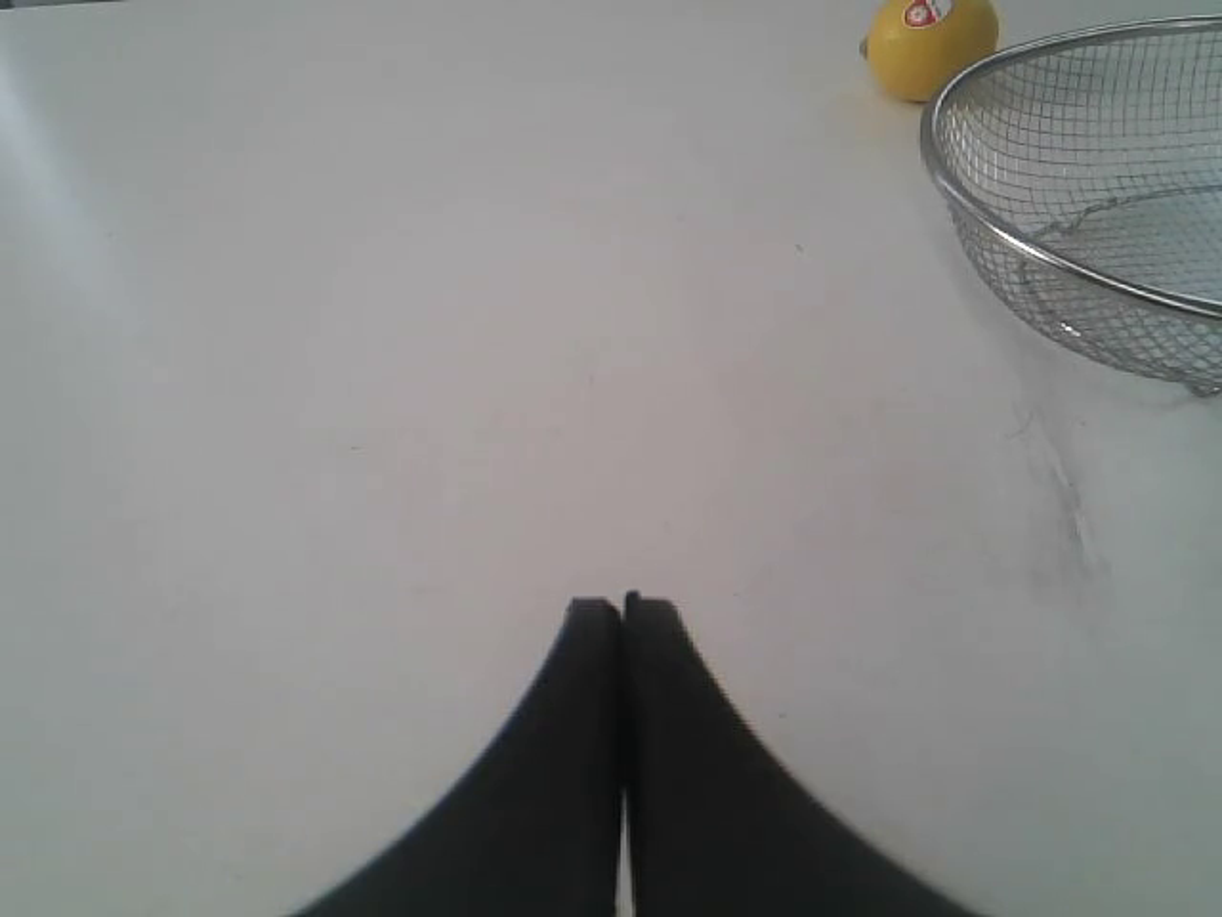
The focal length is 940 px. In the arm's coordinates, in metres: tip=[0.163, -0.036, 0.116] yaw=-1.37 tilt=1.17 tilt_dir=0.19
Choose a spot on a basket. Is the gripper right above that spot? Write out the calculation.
Basket: at (1012, 237)
Where the gripper would land: below the image
Error right in the image ≈ 0.128 m
Error up in the image ≈ 0.193 m
Image right, in the arm's axes = (cos(yaw), sin(yaw)) = (cos(-1.37), sin(-1.37)) = (0.199, -0.980)
Image up, in the arm's axes = (-sin(yaw), cos(yaw)) = (0.980, 0.199)
Move = error right × image right + error up × image up = 0.128 × (0.199, -0.980) + 0.193 × (0.980, 0.199) = (0.215, -0.087) m
Goal = tip + move = (0.163, -0.036) + (0.215, -0.087) = (0.378, -0.123) m
Length of the move = √(0.215² + (-0.087)²) = 0.232 m
Lined up (within 0.02 m)? 0.232 ≥ 0.02, so no
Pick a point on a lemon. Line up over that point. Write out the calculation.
Lemon: at (930, 39)
Where the gripper would land: below the image
Error right in the image ≈ 0.154 m
Error up in the image ≈ 0.389 m
Image right, in the arm's axes = (cos(yaw), sin(yaw)) = (cos(-1.37), sin(-1.37)) = (0.199, -0.980)
Image up, in the arm's axes = (-sin(yaw), cos(yaw)) = (0.980, 0.199)
Move = error right × image right + error up × image up = 0.154 × (0.199, -0.980) + 0.389 × (0.980, 0.199) = (0.412, -0.074) m
Goal = tip + move = (0.163, -0.036) + (0.412, -0.074) = (0.575, -0.110) m
Length of the move = √(0.412² + (-0.074)²) = 0.419 m
Already lined up (within 0.02 m)? 0.419 ≥ 0.02, so no
